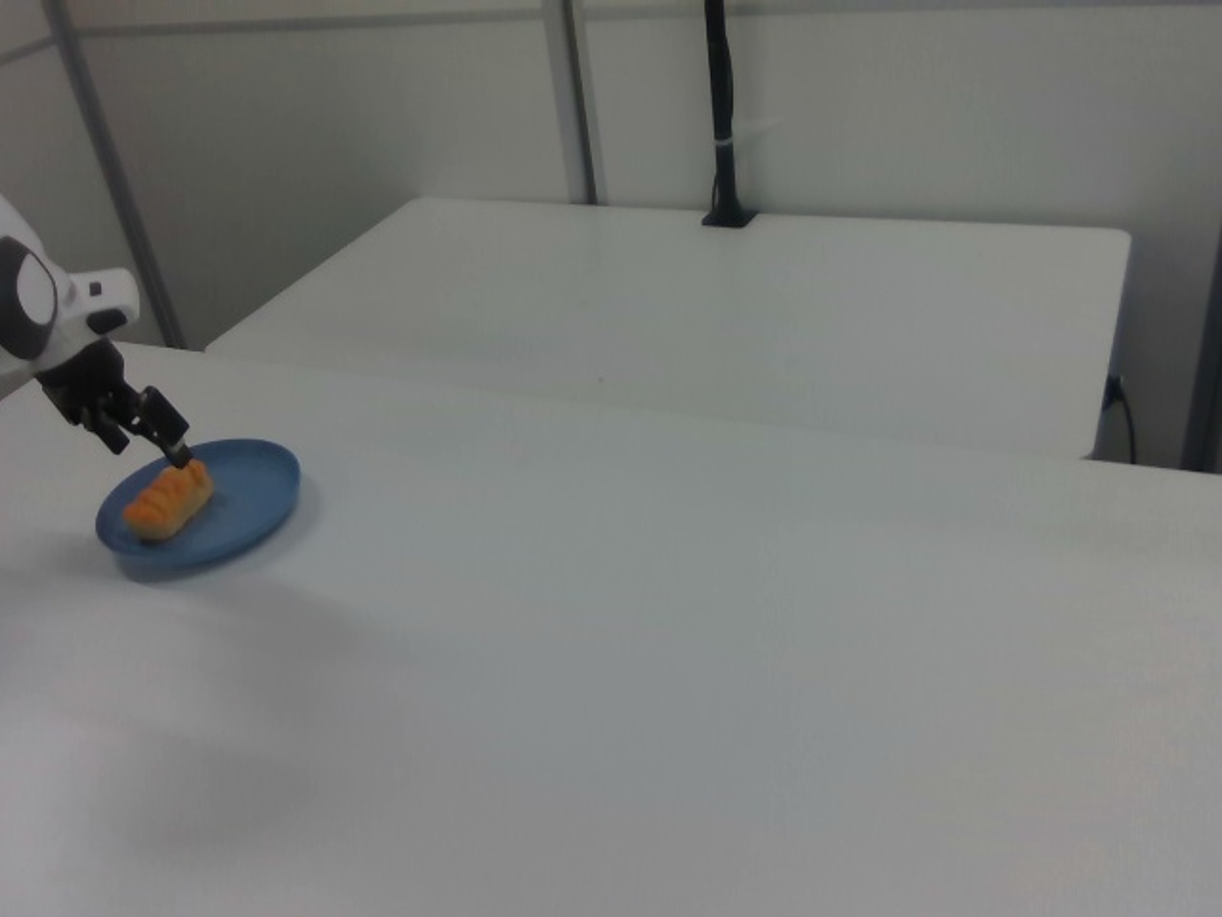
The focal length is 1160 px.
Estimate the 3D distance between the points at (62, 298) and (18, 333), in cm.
11.9
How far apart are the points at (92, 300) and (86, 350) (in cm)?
5.5
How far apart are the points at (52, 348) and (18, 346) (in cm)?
11.4
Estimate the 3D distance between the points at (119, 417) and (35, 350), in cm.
18.4
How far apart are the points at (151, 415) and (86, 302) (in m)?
0.123
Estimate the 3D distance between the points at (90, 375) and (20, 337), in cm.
15.5
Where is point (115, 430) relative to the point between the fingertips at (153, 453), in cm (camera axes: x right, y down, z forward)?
-4.3, -2.4, 0.6
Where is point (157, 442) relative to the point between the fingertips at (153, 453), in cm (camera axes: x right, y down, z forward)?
2.8, -1.1, -6.2
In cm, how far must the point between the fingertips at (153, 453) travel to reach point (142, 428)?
7.6
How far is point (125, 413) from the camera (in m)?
1.137
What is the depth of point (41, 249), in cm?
102.5
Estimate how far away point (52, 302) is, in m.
0.983
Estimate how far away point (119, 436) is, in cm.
122.9
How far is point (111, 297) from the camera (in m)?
1.065
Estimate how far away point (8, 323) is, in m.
0.928
